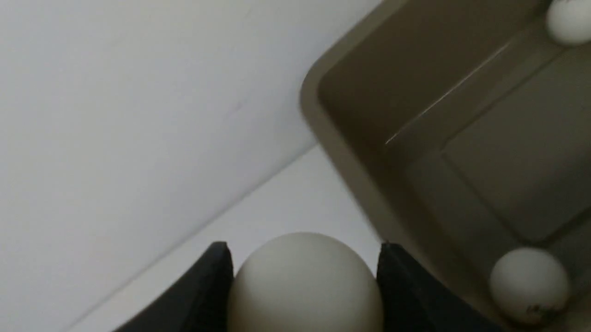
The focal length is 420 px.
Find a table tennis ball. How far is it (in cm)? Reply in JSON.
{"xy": [530, 287], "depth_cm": 21.1}
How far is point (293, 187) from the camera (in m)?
0.36
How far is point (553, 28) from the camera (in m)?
0.29
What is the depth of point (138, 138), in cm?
28.4
